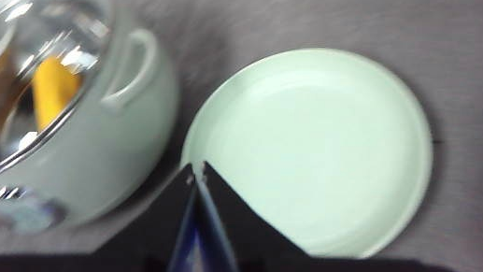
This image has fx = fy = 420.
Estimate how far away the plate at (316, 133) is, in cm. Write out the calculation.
Real span ≈ 19.5 cm
Edge pixels: (231, 77), (415, 209)
Apparent span = sqrt((415 - 231)^2 + (209 - 77)^2) = 226 px
Distance from the camera = focal length * real span / apparent span = 420 * 19.5 / 226 = 36.2 cm
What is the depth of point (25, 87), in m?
0.493
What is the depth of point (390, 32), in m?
0.390
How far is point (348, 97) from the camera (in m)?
0.366
